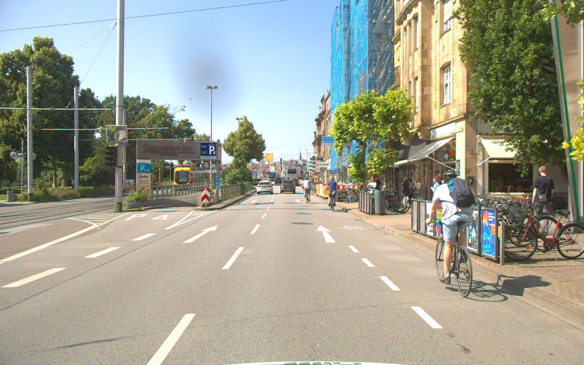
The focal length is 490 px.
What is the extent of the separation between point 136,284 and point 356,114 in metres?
19.7

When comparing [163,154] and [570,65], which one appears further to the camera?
[163,154]

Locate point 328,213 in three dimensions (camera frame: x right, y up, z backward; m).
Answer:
(1.51, -1.58, -23.57)

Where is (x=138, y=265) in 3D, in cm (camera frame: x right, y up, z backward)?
(-306, -159, -948)

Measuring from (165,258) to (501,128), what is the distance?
15.8m

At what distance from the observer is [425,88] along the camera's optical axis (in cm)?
2801

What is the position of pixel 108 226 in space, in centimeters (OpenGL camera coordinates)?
(-701, -165, -1826)

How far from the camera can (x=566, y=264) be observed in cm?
881

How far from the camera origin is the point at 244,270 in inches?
337

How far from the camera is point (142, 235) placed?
14938 millimetres

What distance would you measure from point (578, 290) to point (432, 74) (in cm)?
2266

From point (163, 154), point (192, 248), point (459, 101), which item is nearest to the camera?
point (192, 248)

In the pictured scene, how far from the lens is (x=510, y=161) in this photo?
74.9ft

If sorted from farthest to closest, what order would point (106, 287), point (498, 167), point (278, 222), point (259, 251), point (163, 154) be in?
point (163, 154), point (498, 167), point (278, 222), point (259, 251), point (106, 287)

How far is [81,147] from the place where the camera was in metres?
52.1

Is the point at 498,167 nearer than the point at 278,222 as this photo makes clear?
No

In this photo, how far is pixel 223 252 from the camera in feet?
35.9

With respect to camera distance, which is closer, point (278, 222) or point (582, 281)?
point (582, 281)

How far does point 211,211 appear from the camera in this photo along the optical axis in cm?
2541

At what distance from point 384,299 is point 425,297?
0.66m

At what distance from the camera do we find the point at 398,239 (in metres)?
13.9

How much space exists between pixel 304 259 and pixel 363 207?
15052 mm

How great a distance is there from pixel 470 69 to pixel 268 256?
14.1 meters
